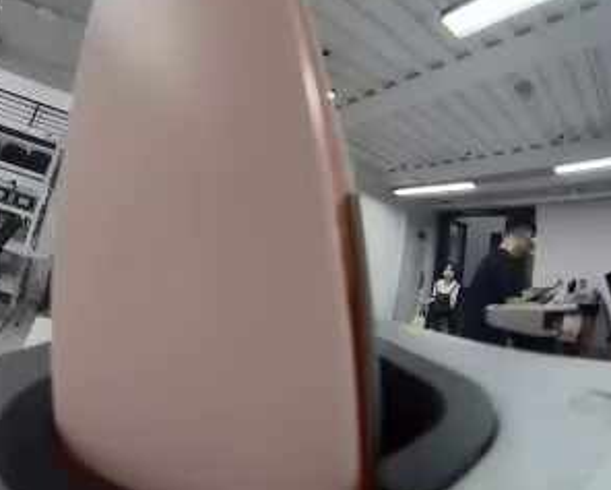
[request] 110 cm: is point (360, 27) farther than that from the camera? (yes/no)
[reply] Yes.
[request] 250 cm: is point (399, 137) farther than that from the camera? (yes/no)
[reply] Yes.
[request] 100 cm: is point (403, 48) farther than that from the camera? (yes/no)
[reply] Yes.
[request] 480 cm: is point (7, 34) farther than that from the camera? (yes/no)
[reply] No.
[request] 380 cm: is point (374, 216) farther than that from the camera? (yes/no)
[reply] Yes.
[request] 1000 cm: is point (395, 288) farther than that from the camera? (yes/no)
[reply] No.
